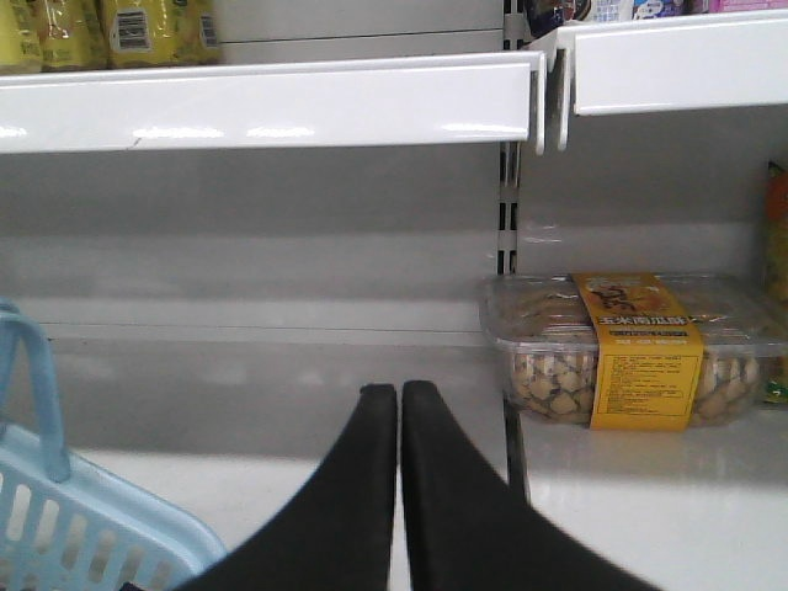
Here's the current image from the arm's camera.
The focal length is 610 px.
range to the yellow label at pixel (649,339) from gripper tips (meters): 0.388
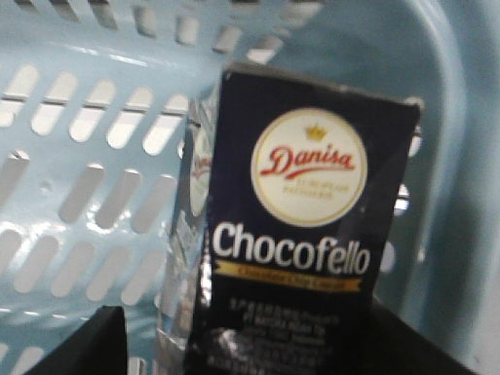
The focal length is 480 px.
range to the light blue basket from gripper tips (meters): 0.160
